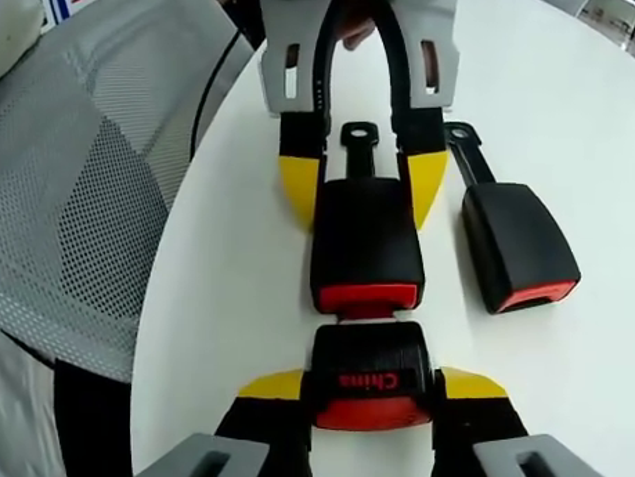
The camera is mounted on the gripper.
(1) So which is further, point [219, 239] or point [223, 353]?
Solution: Point [219, 239]
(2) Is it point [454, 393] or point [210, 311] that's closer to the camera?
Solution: Point [454, 393]
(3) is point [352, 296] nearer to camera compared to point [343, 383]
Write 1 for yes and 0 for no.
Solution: 0
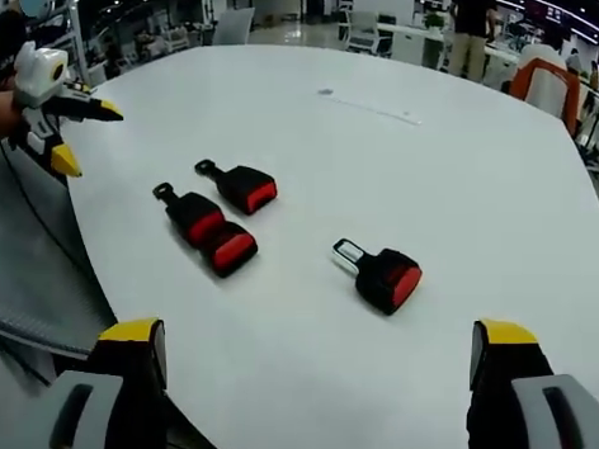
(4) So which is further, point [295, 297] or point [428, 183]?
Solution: Point [428, 183]
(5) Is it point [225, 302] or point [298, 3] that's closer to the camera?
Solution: Point [225, 302]
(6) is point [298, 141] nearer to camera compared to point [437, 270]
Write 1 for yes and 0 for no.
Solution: 0
